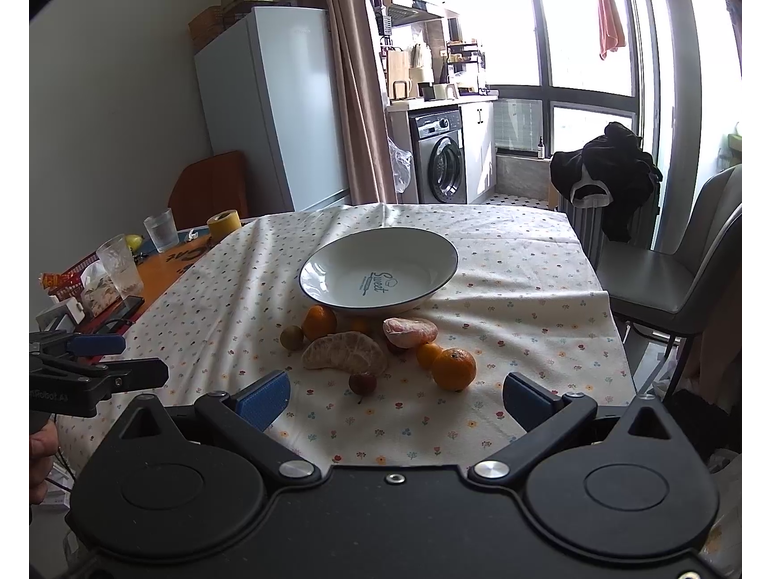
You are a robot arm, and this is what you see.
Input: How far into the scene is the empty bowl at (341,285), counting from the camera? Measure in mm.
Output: 444 millimetres
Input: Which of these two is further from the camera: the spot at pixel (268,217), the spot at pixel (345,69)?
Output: The spot at pixel (345,69)
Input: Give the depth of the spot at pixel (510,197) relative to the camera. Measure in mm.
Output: 2635 millimetres
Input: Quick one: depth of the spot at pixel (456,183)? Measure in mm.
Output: 2142 millimetres
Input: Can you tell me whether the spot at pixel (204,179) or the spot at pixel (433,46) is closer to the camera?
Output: The spot at pixel (204,179)
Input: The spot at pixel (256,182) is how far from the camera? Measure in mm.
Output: 1206 millimetres
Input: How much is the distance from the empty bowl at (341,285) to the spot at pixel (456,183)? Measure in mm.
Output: 1916 millimetres
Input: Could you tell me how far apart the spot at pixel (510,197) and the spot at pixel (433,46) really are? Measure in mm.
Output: 1540 millimetres
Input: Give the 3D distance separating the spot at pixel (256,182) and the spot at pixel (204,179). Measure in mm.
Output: 257 millimetres
